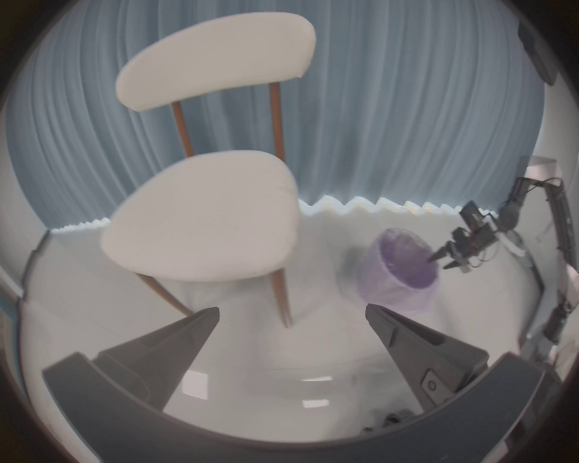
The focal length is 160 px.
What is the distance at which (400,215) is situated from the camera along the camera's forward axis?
2.894ft

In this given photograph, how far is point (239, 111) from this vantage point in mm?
513

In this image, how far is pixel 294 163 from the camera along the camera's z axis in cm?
74.8

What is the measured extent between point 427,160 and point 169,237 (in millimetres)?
1104

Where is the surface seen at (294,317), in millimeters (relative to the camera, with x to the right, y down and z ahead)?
(18, 308, 518)

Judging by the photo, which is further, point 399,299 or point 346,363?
point 346,363

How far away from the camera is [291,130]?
1.997ft

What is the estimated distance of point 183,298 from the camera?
1.768 ft

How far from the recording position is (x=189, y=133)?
1.708ft

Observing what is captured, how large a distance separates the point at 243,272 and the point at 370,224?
832 millimetres

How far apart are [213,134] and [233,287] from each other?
663 mm

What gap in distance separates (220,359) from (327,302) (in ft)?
1.435

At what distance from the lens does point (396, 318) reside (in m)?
0.064

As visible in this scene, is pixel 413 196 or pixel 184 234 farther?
pixel 413 196

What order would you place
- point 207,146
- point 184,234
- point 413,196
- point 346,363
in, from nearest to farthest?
point 184,234 < point 346,363 < point 207,146 < point 413,196

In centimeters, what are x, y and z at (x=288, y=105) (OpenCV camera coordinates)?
(-0.3, -50.5, 51.9)

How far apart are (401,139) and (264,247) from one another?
0.829 metres

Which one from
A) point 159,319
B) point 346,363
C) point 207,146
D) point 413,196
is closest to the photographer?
point 346,363

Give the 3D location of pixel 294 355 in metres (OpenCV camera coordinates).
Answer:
(0.018, 0.406, 0.431)

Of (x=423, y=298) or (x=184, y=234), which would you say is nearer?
(x=184, y=234)

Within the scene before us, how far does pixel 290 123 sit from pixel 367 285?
676 millimetres

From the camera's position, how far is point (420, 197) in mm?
864

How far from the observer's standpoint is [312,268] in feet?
2.134
